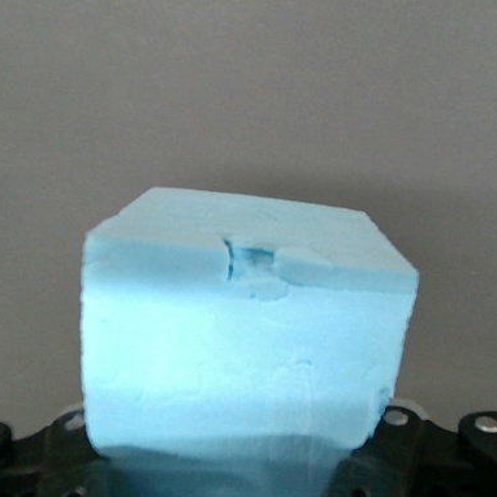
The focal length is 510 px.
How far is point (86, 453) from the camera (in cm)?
10.0
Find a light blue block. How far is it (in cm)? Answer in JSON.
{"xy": [245, 318], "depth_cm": 9.1}
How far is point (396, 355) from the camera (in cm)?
9.7
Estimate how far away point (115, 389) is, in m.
0.094
